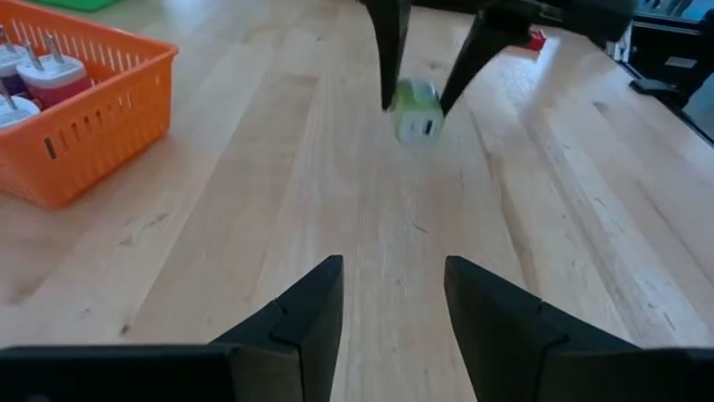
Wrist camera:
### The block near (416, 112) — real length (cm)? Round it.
4 centimeters

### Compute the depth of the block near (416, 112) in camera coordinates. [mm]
232 millimeters

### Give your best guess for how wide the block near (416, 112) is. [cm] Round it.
3 centimeters

